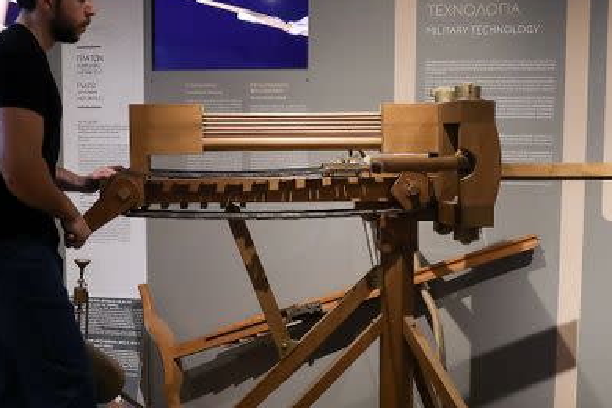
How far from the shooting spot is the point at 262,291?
13.0 ft

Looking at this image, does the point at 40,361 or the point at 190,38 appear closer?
the point at 40,361

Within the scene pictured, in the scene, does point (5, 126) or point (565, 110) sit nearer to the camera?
point (5, 126)

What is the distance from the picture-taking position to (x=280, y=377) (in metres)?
3.51

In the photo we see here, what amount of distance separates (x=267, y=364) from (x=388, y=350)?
1.51 m

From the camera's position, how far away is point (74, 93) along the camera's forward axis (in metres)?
5.06

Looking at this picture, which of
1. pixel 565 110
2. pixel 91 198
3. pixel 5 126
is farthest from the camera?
pixel 91 198

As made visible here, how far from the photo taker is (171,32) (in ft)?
15.9

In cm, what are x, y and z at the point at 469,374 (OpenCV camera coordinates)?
(71, 74, 452)

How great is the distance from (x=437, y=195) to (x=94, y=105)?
2288 mm

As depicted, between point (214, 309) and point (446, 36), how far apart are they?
163 cm

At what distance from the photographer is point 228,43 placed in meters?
4.77

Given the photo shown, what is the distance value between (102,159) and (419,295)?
166cm

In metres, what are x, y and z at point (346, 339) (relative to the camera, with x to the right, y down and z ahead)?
(0.18, 0.61, 4.73)

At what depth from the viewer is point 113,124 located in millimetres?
5002

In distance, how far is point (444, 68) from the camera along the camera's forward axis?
4464mm

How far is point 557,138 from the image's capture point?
435 centimetres

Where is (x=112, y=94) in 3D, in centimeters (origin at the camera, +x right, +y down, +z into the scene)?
(-90, -51, 499)

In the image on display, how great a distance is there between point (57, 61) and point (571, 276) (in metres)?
2.59

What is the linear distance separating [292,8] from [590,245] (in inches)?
64.8

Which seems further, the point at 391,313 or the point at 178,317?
the point at 178,317

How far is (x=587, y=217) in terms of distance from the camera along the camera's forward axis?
433 centimetres

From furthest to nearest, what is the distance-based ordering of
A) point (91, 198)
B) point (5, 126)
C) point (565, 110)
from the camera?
1. point (91, 198)
2. point (565, 110)
3. point (5, 126)
